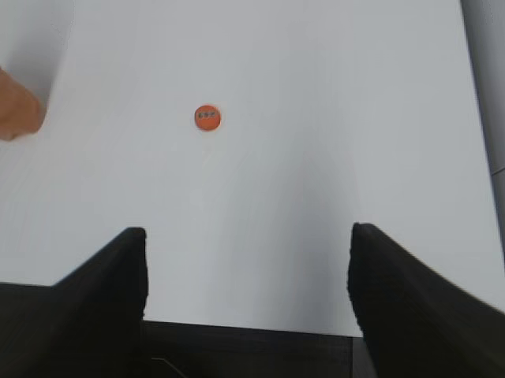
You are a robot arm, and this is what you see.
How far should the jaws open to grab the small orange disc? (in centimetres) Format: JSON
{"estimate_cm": 3}
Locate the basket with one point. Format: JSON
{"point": null}
